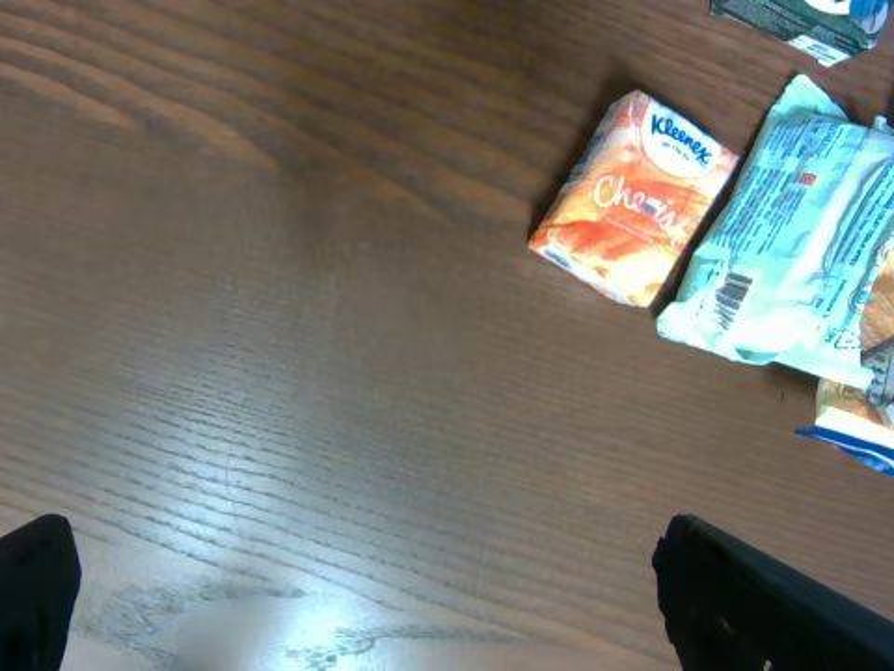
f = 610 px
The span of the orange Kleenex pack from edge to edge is 5 centimeters.
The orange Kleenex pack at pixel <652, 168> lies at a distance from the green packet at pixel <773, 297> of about 7 centimeters.
